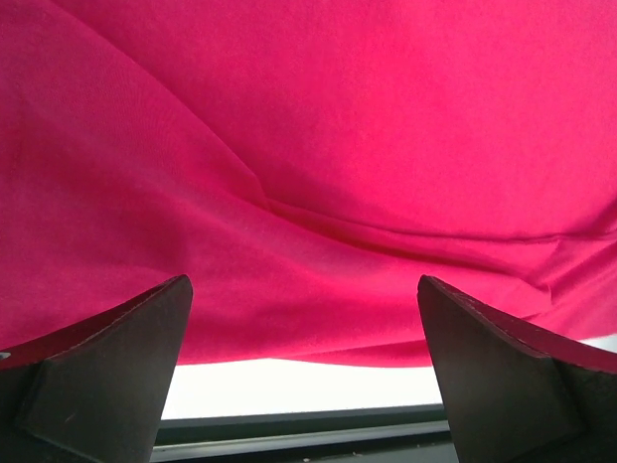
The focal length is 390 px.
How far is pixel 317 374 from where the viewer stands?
0.219 meters

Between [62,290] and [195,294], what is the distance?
4.8cm

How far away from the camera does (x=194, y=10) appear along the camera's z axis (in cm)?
12.9

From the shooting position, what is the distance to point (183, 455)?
204 mm

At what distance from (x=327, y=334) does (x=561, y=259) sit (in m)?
0.173

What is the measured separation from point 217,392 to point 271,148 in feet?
0.411

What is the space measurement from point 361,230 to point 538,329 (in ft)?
0.340

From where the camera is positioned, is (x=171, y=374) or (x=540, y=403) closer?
(x=540, y=403)

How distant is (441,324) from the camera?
0.408 feet

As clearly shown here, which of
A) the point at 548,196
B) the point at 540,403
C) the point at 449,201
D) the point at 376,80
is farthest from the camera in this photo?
the point at 548,196

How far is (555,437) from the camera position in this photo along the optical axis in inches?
2.64

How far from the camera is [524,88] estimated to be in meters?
0.195

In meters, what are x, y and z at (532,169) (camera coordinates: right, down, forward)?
(0.123, -0.034, 0.218)

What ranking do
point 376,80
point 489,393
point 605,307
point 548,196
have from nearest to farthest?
point 489,393 < point 376,80 < point 548,196 < point 605,307

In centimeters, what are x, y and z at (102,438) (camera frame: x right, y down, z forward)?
(-4.6, 4.6, 8.5)

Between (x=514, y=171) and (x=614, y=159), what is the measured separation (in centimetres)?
8.2

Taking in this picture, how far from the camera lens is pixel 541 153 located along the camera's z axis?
21.6cm

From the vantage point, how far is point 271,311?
18.0 cm

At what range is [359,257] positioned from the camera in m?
0.187

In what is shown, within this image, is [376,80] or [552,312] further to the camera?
[552,312]

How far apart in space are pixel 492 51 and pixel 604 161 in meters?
0.119

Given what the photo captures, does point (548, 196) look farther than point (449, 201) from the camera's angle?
Yes

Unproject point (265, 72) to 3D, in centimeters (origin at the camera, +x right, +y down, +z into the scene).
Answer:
(-1.6, -5.8, 14.5)
